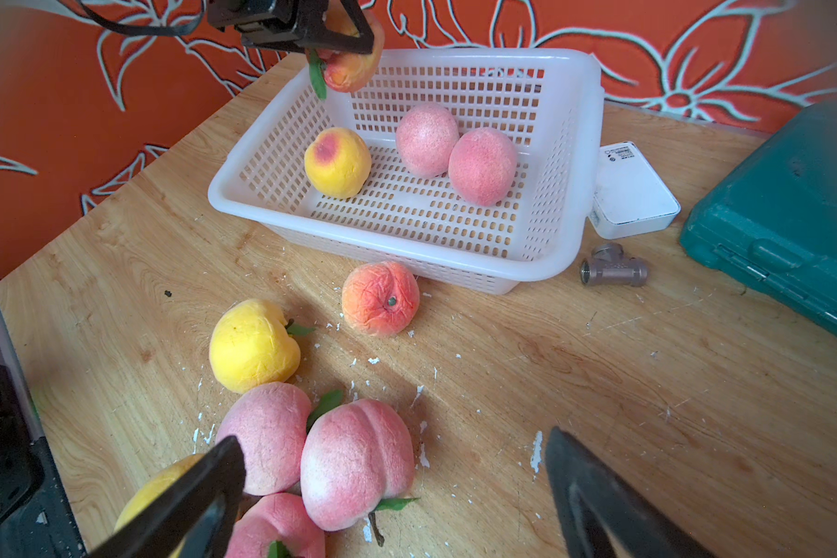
**Question:** What's the distance from the claw tips to the orange peach?
**Answer:** 30.8 centimetres

**Question:** how much left or right till im lined up with the basket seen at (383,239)
**Answer:** left: 1.2 centimetres

**Question:** Give the depth of the basket relative to the camera.
**Answer:** 24.6 centimetres

